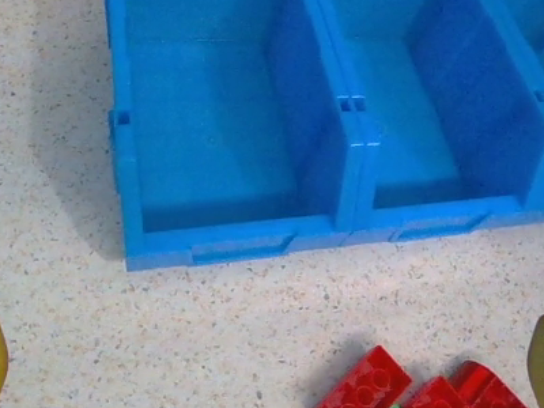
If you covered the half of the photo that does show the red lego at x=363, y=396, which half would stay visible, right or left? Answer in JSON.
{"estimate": "left"}

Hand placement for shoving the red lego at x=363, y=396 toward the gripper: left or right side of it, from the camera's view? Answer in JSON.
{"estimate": "right"}

